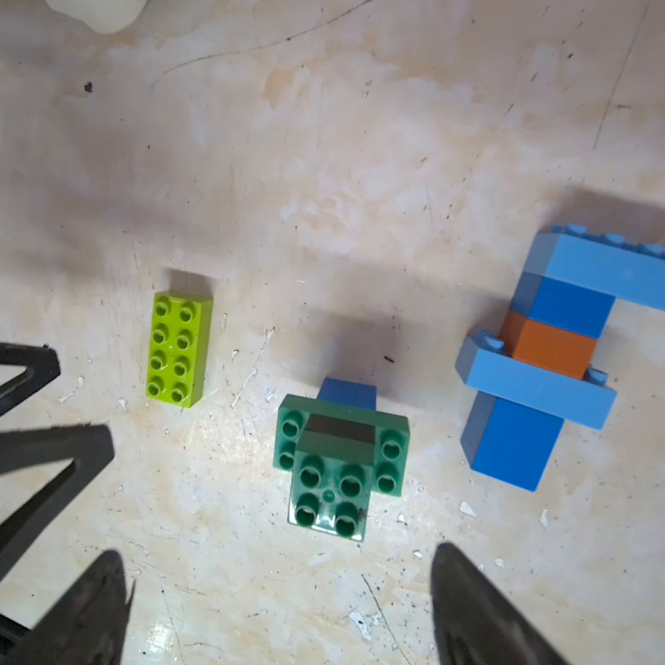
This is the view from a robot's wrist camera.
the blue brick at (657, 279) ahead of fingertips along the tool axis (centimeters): 11.6
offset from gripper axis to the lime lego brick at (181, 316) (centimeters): left: 5.9, down: 2.2
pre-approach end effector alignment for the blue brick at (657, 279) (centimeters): right: 16.7, up: 2.1
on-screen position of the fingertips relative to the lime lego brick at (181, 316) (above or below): below
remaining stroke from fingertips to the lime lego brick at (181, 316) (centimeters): 17.1
